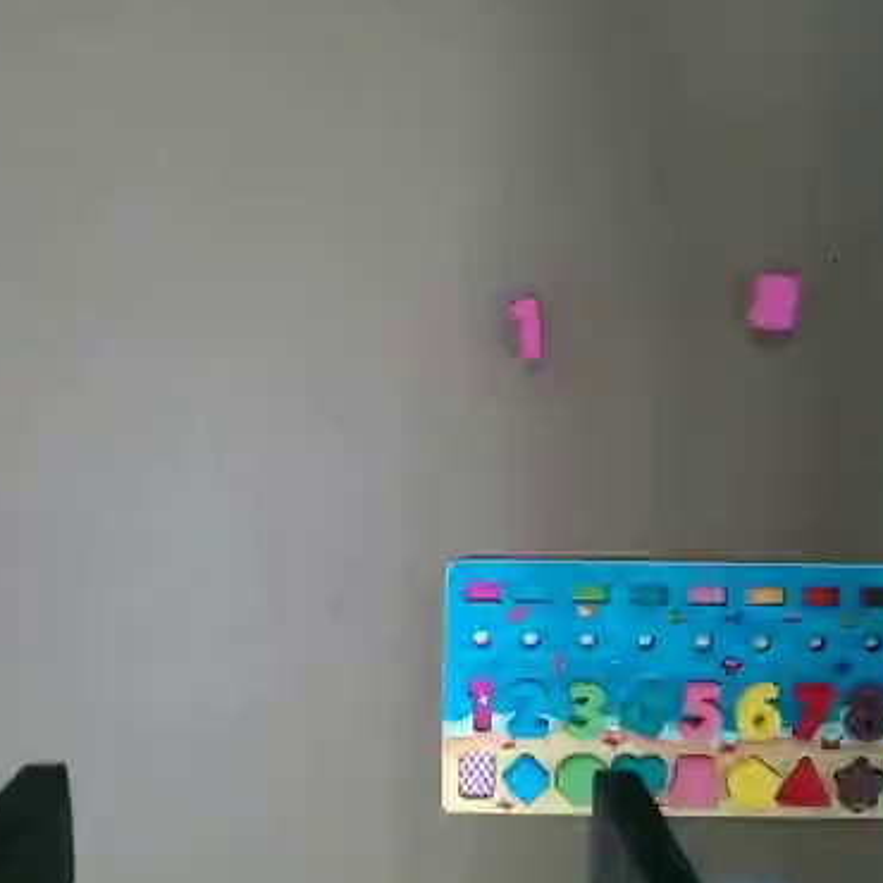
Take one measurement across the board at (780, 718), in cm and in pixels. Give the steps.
True size ≈ 17.8 cm
Endpoints: (779, 817), (783, 564)
Size in pixels = sqrt((783 - 779)^2 + (817 - 564)^2) = 253 px
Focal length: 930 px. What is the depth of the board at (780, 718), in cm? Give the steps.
Depth = focal length * true size / size in pixels = 930 * 17.8 / 253 = 65.4 cm
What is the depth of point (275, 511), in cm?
61.1
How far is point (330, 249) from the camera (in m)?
0.584
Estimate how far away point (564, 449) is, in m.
0.601
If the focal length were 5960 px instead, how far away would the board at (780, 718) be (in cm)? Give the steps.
Depth = focal length * true size / size in pixels = 5960 * 17.8 / 253 = 419.3 cm
